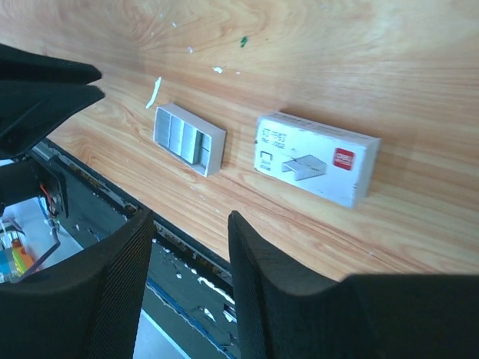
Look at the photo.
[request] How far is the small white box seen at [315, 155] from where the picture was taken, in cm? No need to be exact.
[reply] About 15 centimetres from the camera.
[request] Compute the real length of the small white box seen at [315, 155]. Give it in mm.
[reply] Estimated 55 millimetres.
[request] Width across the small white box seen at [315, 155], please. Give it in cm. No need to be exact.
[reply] I'd put it at 3 centimetres.
